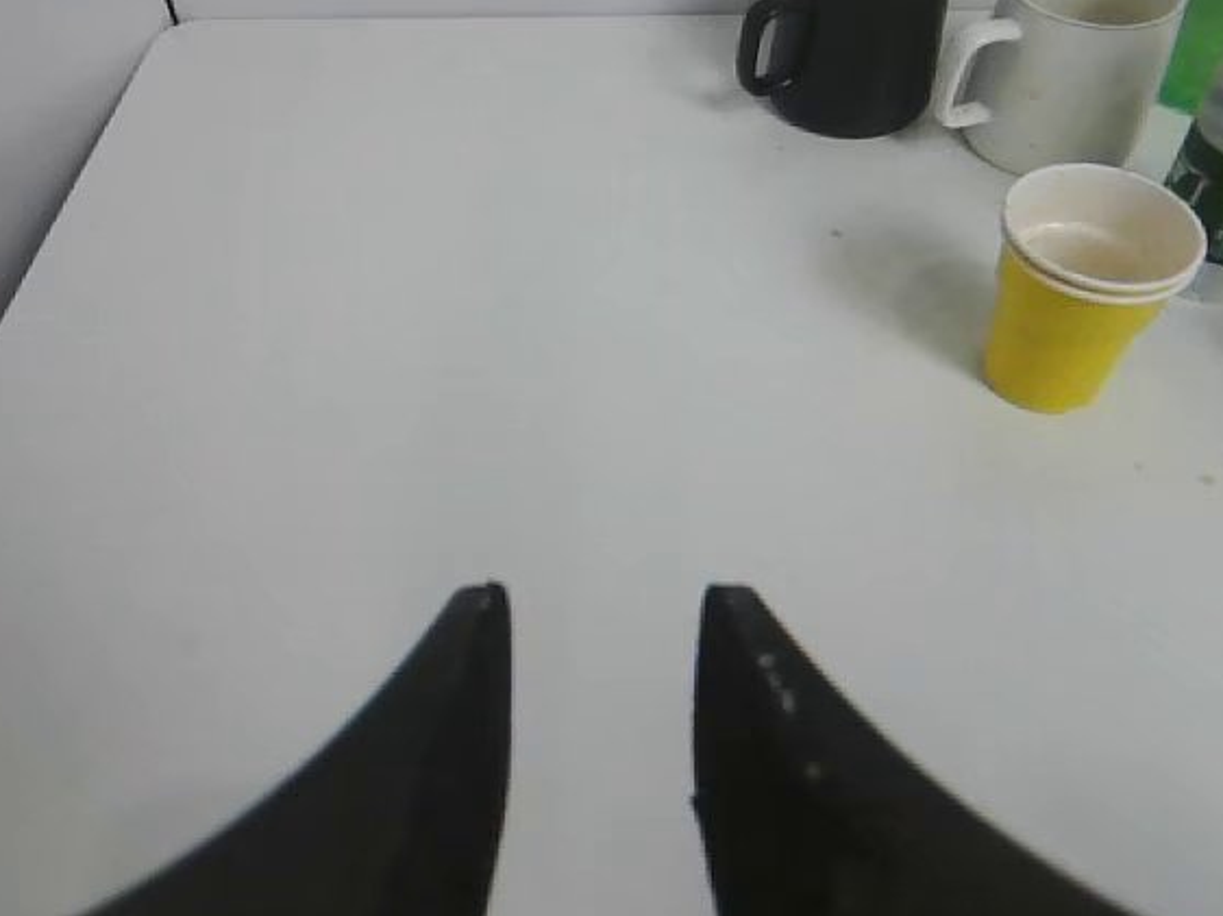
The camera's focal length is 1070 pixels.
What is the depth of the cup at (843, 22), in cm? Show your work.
Actual span ≈ 10.1 cm
Edge pixels: (752, 7), (938, 38)
Span in the image = sqrt((938 - 752)^2 + (38 - 7)^2) = 189 px
Depth = focal length * actual span / span in the image = 1070 * 10.1 / 189 = 57.2 cm
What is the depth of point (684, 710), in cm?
36.2
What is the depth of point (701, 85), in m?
0.625
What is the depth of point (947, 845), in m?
0.070
